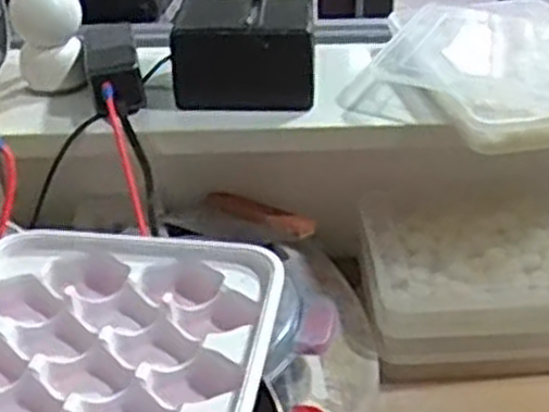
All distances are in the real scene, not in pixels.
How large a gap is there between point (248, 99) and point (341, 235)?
251mm

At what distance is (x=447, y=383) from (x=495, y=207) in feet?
0.686

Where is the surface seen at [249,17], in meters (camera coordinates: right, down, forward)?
(-0.025, -0.192, 0.876)

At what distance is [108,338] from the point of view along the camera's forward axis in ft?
1.887

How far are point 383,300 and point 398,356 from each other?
7.2 cm

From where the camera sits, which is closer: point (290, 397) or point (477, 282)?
point (290, 397)

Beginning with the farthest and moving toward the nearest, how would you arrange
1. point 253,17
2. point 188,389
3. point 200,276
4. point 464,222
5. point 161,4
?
point 161,4 > point 464,222 > point 253,17 > point 200,276 > point 188,389

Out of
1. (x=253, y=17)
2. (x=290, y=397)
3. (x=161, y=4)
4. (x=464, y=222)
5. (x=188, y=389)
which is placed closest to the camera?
(x=188, y=389)

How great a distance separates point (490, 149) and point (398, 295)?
18.3cm

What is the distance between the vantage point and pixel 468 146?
2.841 ft

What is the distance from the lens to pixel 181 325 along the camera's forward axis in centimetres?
60.5

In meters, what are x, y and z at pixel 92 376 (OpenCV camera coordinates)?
(-0.119, 0.113, 0.573)

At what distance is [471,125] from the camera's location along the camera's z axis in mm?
829

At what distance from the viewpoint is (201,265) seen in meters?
0.631

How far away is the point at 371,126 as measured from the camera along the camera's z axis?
2.876 feet

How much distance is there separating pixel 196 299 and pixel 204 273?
21 mm

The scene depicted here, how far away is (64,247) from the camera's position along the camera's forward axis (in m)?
0.649

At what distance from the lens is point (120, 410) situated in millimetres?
541

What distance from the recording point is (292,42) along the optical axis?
85.2 centimetres

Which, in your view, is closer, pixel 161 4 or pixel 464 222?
pixel 464 222

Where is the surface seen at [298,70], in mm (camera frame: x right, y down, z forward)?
(25, -139, 875)

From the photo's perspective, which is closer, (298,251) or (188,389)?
(188,389)

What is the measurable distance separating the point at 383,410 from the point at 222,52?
40.8cm
